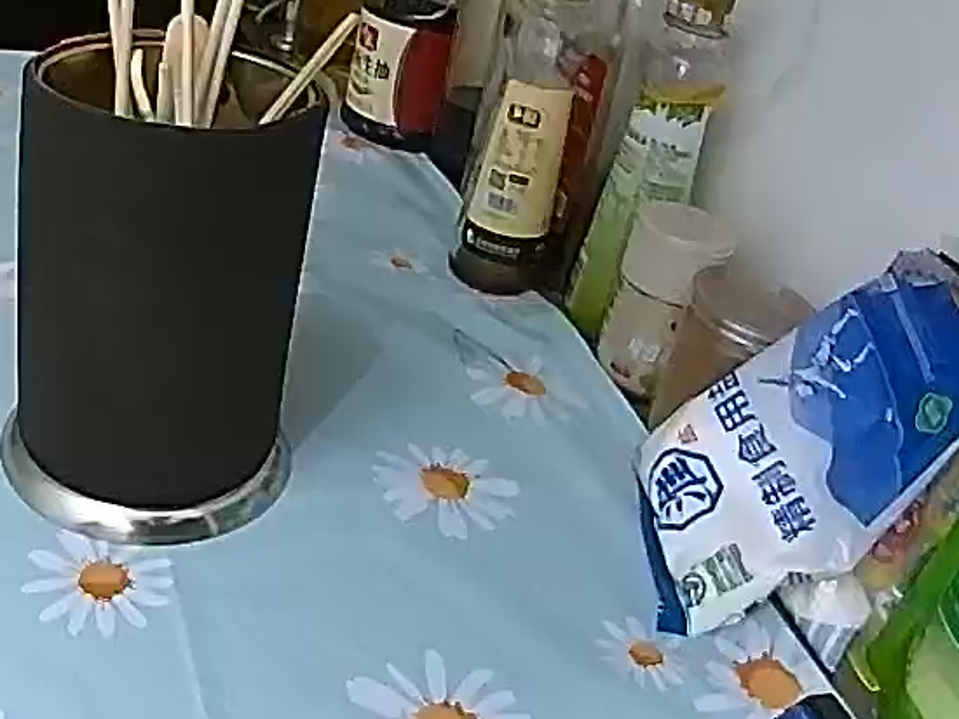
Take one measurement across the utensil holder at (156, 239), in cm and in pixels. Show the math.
Actual size: about 9.9 cm
Edges: (18, 276), (293, 311)
Apparent size = sqrt((293 - 18)^2 + (311 - 276)^2) = 277 px
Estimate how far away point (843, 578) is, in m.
0.395
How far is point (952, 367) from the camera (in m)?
0.355
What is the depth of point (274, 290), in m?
0.380
